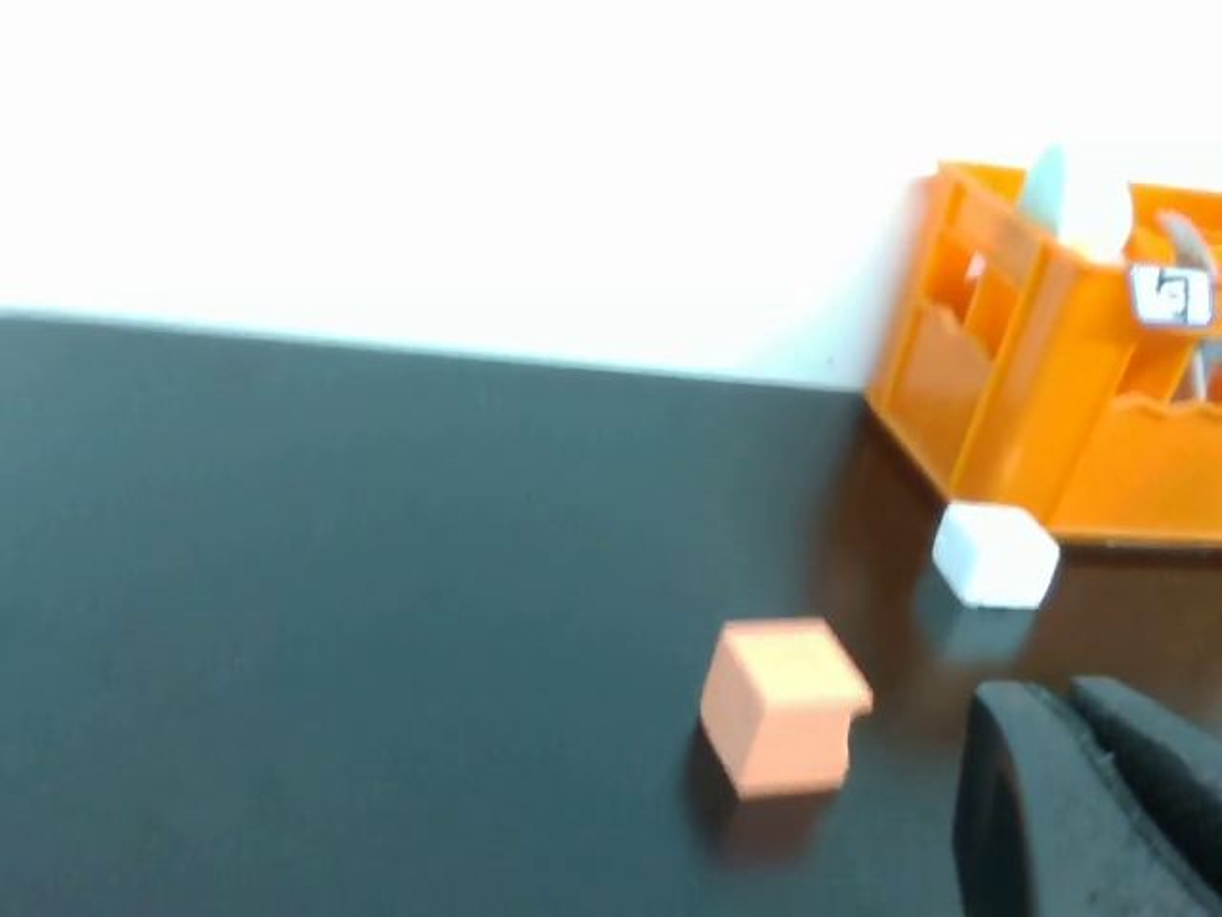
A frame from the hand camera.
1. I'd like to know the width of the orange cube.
Something like 5.6 cm.
